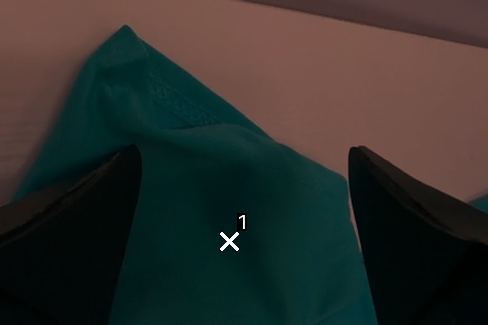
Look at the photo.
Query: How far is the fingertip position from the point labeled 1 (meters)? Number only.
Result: 0.035
